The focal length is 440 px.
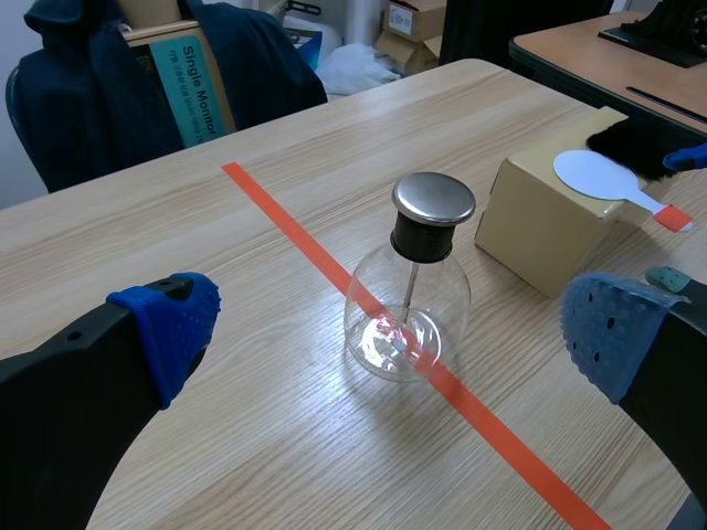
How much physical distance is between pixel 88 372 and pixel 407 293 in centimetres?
22.9

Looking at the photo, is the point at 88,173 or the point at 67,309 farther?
the point at 88,173

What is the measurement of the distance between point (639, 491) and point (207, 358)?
0.327 metres

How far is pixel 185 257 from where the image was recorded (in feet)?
1.382

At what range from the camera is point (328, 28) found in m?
2.319

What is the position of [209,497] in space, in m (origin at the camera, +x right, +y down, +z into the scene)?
(-0.097, 0.146, 0.282)

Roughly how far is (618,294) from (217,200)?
1.486ft

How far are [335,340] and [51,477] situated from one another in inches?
11.86

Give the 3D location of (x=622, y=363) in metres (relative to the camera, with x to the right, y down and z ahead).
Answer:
(0.055, 0.019, 0.089)

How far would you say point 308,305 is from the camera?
388 mm

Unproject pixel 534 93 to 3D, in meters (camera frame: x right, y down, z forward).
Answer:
(0.280, -0.287, 0.683)

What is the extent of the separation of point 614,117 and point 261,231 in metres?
0.374

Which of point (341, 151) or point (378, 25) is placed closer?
point (341, 151)

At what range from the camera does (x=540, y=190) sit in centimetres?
35.9

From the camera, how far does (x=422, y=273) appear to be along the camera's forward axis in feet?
0.919

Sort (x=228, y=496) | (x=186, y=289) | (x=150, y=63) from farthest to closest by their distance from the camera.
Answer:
(x=150, y=63) → (x=228, y=496) → (x=186, y=289)

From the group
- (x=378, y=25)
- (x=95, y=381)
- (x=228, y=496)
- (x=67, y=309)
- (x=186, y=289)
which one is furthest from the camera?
(x=378, y=25)

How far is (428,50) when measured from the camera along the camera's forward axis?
6.669 ft

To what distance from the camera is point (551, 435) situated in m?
0.317

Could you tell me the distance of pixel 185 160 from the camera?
1.741 feet

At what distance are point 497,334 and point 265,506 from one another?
8.99 inches

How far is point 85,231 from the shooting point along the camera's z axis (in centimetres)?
44.4

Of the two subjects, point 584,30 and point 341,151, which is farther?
point 584,30
